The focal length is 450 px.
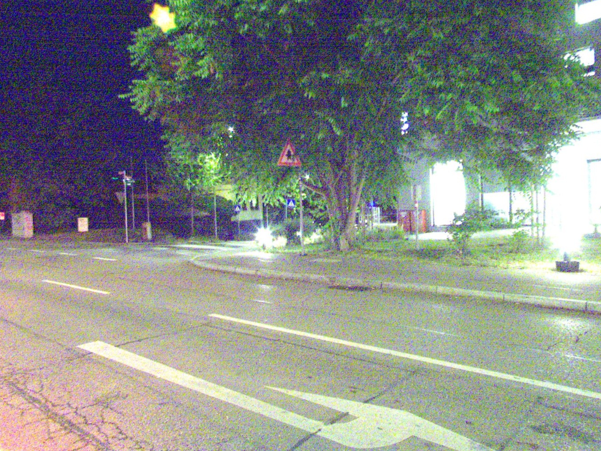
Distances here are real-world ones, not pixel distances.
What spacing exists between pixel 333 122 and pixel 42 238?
27.1 meters

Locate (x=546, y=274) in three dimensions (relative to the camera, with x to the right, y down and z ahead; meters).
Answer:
(4.54, 0.89, 8.18)

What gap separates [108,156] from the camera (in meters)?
31.4

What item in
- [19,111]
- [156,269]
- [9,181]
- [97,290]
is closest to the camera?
[97,290]

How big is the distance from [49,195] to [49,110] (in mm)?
5683

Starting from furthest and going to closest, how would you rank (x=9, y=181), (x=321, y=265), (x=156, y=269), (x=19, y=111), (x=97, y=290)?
(x=19, y=111) → (x=9, y=181) → (x=156, y=269) → (x=321, y=265) → (x=97, y=290)

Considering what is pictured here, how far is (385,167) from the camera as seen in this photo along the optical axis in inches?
427

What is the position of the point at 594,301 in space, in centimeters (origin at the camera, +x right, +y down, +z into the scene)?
(414, 104, 625)

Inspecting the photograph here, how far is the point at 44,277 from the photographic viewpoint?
434 inches

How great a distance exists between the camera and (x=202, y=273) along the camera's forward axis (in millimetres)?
11193

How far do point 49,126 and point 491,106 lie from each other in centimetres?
2968

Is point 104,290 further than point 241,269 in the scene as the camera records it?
No

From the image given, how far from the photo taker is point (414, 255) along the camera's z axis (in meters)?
12.1

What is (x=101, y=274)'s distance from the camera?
37.7 ft

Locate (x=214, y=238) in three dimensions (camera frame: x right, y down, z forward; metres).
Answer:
(-7.51, 1.09, 39.26)

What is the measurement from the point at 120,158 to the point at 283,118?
2455cm

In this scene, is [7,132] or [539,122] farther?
[7,132]

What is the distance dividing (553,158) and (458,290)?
6.93 m

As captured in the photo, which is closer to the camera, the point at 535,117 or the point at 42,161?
the point at 535,117

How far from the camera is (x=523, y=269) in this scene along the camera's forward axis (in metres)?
8.85

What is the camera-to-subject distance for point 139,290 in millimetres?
8763

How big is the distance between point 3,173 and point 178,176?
12.1 metres

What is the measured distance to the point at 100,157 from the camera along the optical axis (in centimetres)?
3114
